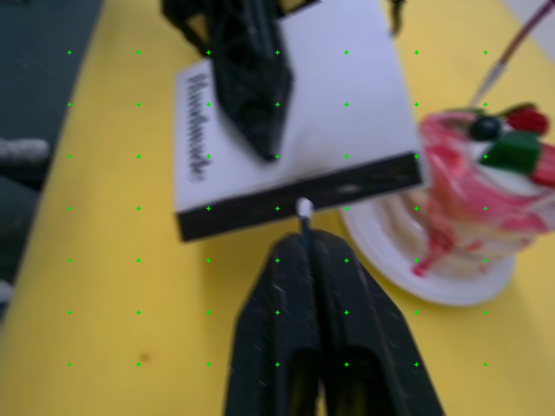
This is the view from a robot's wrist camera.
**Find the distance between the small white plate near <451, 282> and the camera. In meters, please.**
0.197 metres

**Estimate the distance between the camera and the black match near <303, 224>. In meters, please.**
0.097 metres

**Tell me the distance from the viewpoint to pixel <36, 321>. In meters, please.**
0.145 metres

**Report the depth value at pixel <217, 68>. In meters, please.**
0.127 metres

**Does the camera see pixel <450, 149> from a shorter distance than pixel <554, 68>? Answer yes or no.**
Yes

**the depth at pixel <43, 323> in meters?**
0.145 metres

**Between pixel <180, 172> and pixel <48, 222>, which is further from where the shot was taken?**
Pixel <48, 222>

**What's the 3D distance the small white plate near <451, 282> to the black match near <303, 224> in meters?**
0.142 metres

